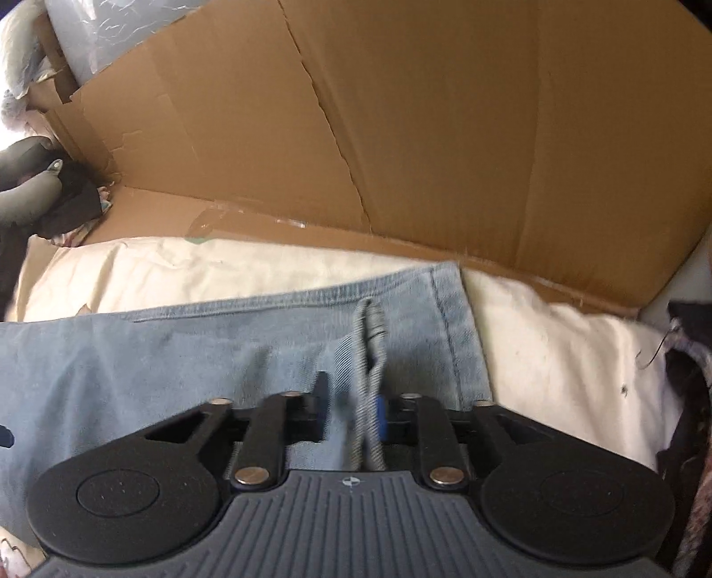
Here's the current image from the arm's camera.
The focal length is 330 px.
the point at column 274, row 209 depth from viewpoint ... 29.1 cm
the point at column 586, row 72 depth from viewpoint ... 8.0 cm
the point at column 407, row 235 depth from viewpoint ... 23.4 cm
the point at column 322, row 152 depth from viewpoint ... 20.4 cm
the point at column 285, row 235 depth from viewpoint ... 28.0 cm
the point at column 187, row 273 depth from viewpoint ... 25.9 cm
